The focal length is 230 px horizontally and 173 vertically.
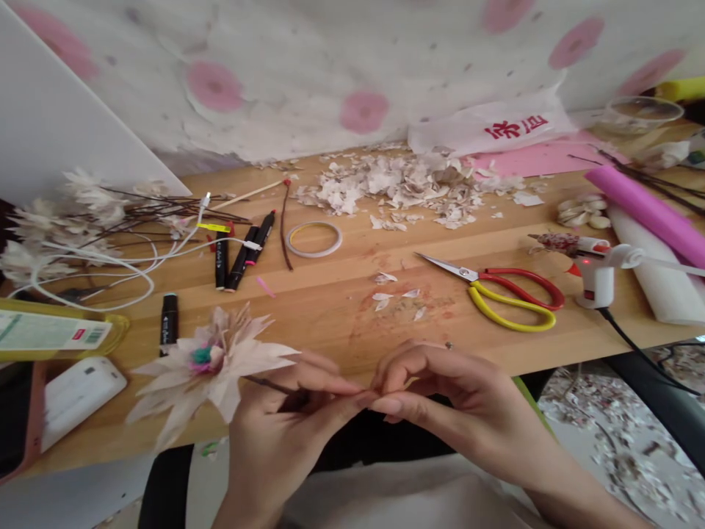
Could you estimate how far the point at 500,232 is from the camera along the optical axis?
0.369 metres

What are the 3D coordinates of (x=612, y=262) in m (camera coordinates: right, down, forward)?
(0.272, -0.002, 0.247)

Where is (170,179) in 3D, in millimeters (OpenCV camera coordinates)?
(-318, -196, 402)

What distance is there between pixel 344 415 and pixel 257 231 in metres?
0.343

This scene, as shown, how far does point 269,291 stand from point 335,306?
0.101m

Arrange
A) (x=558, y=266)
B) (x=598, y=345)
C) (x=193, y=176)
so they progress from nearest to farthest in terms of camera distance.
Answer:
1. (x=598, y=345)
2. (x=558, y=266)
3. (x=193, y=176)

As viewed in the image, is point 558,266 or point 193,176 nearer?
point 558,266

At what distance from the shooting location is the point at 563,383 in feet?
2.682

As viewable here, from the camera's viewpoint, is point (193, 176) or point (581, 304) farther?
point (193, 176)

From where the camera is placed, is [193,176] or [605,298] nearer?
[605,298]

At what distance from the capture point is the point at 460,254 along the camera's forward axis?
0.350 meters

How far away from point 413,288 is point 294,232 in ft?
0.735

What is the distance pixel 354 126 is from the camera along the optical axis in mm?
465

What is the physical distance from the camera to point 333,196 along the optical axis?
40.1cm

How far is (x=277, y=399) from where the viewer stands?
0.467 ft

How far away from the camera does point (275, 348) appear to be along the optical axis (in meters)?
0.110

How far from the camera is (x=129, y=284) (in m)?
0.353

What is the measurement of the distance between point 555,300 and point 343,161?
1.581 ft

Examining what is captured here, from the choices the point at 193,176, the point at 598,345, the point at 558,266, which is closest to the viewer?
the point at 598,345

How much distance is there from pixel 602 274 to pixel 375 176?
0.361 meters

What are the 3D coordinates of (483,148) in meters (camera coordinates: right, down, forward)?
(0.241, -0.284, 0.433)

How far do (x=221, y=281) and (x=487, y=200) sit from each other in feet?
1.526

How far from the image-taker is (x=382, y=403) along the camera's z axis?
134mm
